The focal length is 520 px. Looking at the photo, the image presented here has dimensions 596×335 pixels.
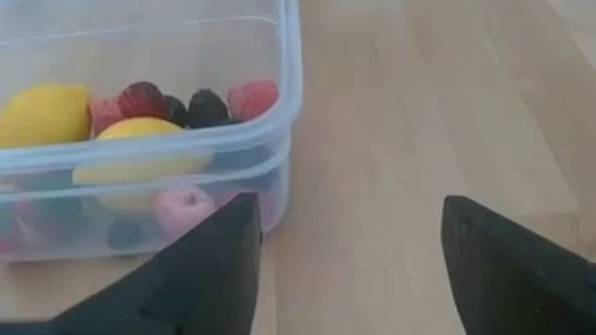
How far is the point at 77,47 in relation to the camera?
10.47 inches

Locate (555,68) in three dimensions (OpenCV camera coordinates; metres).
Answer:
(0.148, -0.057, 0.295)

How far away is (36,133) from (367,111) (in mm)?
168

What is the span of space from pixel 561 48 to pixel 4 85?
0.313 meters

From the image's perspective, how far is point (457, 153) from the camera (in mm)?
258

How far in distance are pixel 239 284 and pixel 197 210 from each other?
0.108 metres

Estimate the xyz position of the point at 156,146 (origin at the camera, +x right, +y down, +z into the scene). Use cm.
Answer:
(-4.5, -0.7, 16.6)

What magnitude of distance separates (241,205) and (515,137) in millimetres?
202

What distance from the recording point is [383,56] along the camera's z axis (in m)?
0.316

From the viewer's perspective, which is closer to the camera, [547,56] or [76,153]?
[76,153]

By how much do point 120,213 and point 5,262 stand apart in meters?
0.083

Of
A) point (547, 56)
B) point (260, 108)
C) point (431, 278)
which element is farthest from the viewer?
point (547, 56)

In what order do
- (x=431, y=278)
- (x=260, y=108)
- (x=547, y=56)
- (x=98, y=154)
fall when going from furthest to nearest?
1. (x=547, y=56)
2. (x=260, y=108)
3. (x=431, y=278)
4. (x=98, y=154)

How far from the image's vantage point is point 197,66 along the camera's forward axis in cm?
28.0

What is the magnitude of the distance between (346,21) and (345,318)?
0.690ft

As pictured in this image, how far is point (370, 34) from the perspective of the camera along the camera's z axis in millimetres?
334

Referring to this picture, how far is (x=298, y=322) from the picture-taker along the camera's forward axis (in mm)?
206

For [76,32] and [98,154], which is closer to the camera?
[98,154]

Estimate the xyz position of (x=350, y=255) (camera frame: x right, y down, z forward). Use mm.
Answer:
(22, 38, 225)

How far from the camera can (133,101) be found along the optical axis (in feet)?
0.820

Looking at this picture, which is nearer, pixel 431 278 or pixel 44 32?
pixel 431 278

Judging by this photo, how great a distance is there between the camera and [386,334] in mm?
200

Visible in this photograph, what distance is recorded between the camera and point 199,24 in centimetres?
25.8
